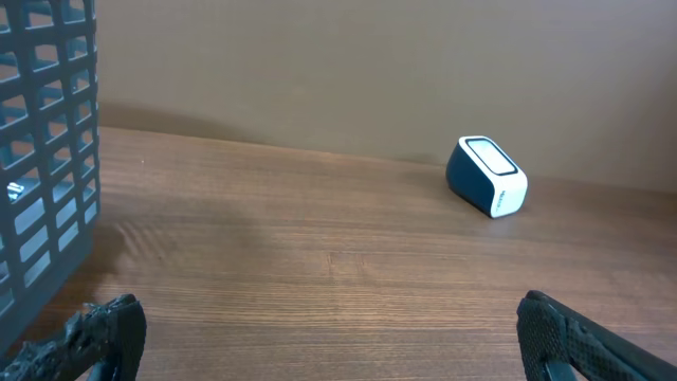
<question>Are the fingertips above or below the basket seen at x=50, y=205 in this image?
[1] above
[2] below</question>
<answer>2</answer>
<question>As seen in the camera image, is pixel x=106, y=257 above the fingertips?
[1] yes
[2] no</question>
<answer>1</answer>
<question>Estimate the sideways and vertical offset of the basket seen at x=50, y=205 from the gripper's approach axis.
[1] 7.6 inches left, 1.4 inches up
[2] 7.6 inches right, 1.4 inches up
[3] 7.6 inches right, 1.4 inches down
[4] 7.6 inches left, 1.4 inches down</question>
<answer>4</answer>
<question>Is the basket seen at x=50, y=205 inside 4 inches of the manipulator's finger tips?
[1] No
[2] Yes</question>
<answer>1</answer>
